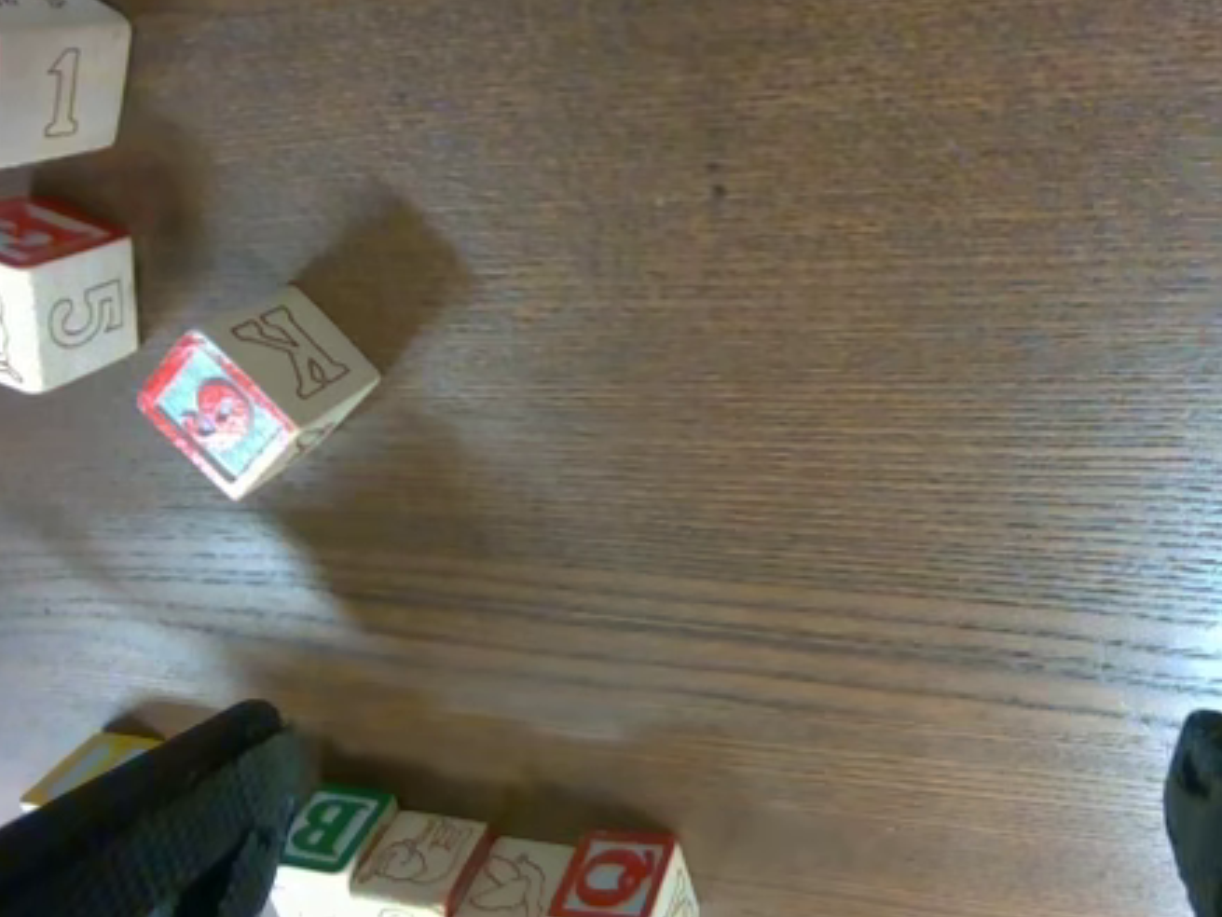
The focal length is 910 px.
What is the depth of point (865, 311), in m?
0.18
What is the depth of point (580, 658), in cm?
23.4
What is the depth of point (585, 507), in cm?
21.3
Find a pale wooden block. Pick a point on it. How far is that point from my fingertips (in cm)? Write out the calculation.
Where the fingertips would meet: pixel (726, 755), depth: about 9.5 cm
Pale wooden block: pixel (18, 266), depth: about 18.5 cm
Ahead = object depth - fingertip depth = 18.5 - 9.5 = 9.0 cm
Right of the fingertips: about -14.6 cm
Down from the fingertips: about -6.7 cm
Straight-line distance = sqrt(ahead^2 + right^2 + down^2) = sqrt(9.0^2 + (-14.6)^2 + (-6.7)^2) = 18.4 cm
